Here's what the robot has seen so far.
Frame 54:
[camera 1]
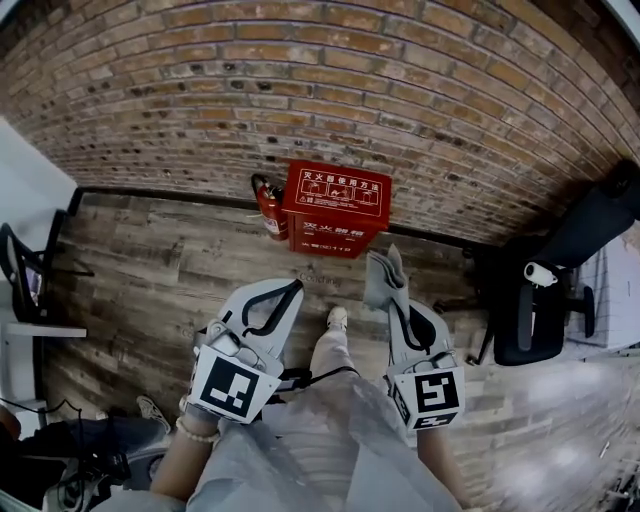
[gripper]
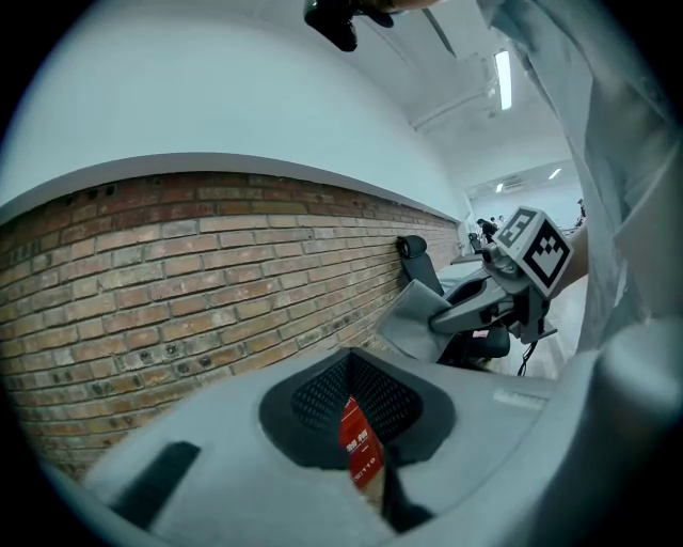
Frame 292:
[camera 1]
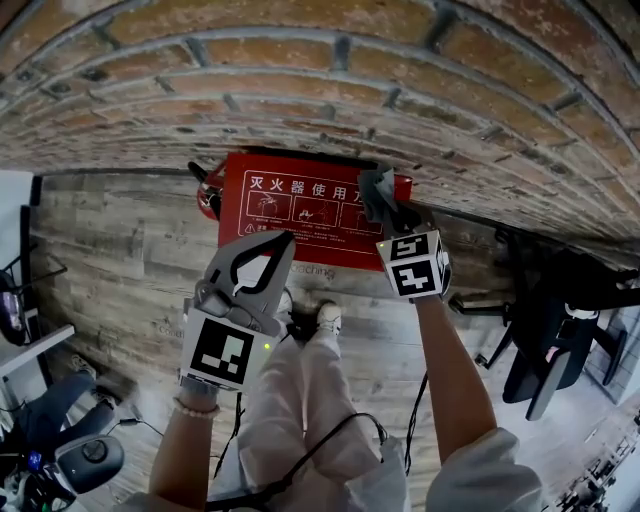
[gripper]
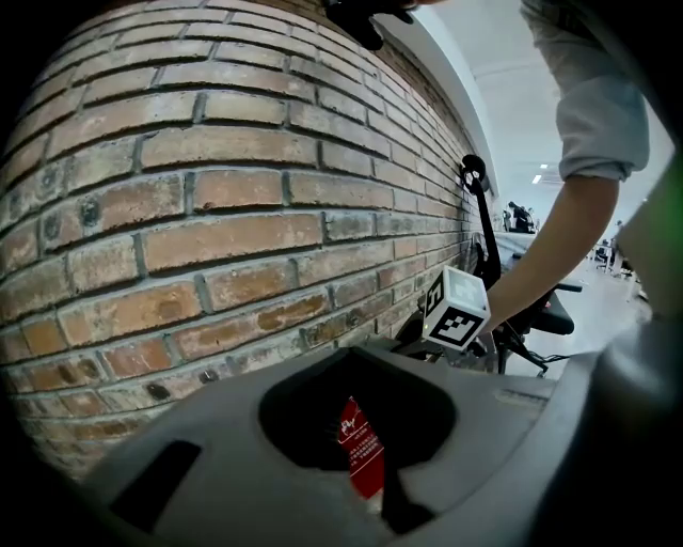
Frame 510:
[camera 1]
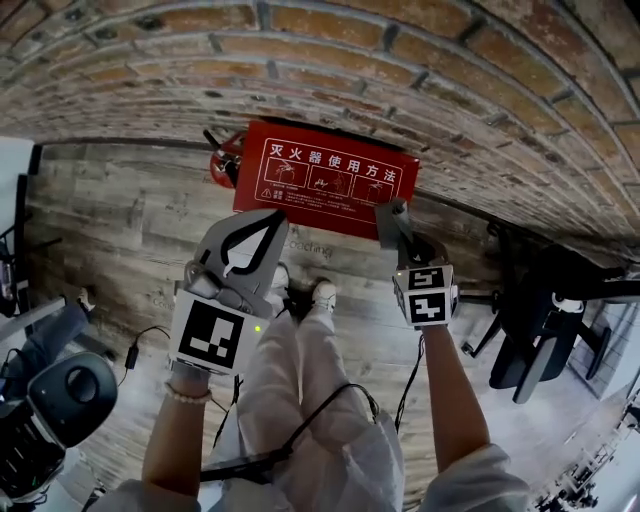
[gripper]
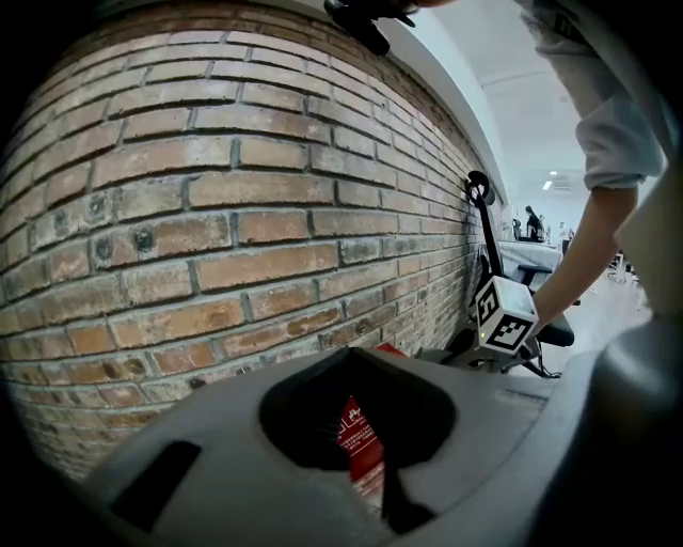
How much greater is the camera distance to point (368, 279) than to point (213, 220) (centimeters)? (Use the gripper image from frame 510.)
Depth difference is 18.3 cm.
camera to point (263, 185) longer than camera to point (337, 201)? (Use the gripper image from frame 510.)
No
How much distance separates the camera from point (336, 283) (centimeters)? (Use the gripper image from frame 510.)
31.8 cm, roughly.
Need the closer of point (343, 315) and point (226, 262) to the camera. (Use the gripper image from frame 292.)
Point (226, 262) is nearer.
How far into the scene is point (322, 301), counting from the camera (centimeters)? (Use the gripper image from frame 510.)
Point (322, 301) sits about 30.5 cm away.
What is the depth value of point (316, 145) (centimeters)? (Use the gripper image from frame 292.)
The camera is 20.9 cm from point (316, 145).
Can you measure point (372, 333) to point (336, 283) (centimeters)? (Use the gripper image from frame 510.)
I get 19.1 cm.
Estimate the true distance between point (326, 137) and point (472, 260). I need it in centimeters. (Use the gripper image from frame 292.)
I get 132.3 cm.
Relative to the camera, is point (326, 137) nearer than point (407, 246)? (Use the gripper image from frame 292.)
Yes
